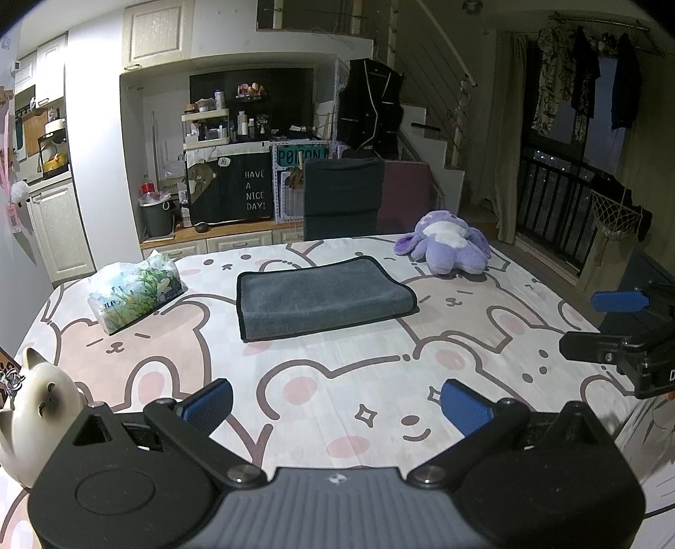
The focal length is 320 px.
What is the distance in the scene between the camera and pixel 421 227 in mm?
755

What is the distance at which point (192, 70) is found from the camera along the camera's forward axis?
1650 millimetres

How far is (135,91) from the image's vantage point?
1517 mm

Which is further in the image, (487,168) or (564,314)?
(487,168)

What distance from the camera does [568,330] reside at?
53.1 cm

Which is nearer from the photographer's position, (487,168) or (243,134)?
(243,134)

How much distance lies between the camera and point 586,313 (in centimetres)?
187.7

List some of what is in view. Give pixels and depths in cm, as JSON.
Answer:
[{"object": "grey towel", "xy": [323, 298], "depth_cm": 55.9}]

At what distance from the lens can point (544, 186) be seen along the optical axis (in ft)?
7.923

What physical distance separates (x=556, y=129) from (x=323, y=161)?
97.98 inches

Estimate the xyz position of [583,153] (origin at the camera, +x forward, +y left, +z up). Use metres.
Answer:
(1.878, -2.187, 1.363)

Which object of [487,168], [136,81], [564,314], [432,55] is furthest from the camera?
[487,168]

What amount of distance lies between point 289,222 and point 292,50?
126.8cm

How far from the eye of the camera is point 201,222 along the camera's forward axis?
2.109 meters

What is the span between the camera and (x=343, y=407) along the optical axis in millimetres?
385

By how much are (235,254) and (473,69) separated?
2990mm

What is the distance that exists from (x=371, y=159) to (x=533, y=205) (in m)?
2.237

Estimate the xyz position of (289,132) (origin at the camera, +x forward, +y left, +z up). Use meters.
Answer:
(2.166, 0.365, 1.365)
